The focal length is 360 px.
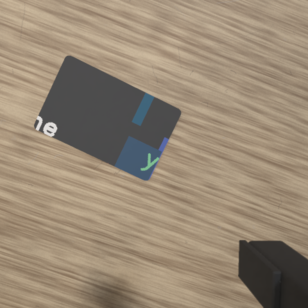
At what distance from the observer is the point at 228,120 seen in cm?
25.5

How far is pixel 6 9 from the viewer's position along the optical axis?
0.743 ft

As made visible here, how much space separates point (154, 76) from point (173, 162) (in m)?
0.059

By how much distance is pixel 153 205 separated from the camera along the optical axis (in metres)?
0.252

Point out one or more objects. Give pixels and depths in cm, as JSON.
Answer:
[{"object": "card", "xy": [107, 118], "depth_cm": 24.1}]

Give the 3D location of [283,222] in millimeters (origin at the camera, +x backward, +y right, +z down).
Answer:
(-267, 91, 48)

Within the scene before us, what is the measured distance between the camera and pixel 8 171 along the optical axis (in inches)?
9.24

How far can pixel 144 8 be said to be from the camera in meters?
0.240

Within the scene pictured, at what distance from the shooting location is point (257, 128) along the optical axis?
258 mm

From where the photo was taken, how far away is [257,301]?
269mm

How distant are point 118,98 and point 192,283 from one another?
0.458ft

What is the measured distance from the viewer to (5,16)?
227 millimetres

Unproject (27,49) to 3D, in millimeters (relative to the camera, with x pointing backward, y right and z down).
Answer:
(-230, -83, -68)
